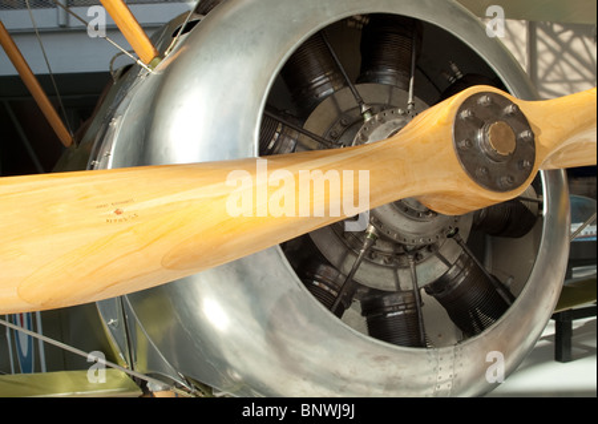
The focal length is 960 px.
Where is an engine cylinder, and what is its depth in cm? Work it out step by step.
Location: (468, 295)
Opposite edges: (447, 271), (492, 323)
Span in the image = sqrt((492 - 447)^2 + (323 - 271)^2) = 69 px
Physical span: about 16.8 cm
Distance from the camera = focal length * physical span / span in the image = 960 * 16.8 / 69 = 233.7 cm
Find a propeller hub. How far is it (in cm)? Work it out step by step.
Location: (495, 142)
Opposite edges: (475, 95), (513, 189)
Span in the image = sqrt((513 - 475)^2 + (189 - 95)^2) = 101 px
Physical span: about 19.6 cm
Distance from the camera = focal length * physical span / span in the image = 960 * 19.6 / 101 = 186.3 cm
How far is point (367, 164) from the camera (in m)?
1.813
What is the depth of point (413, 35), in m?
2.327
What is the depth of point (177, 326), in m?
2.006
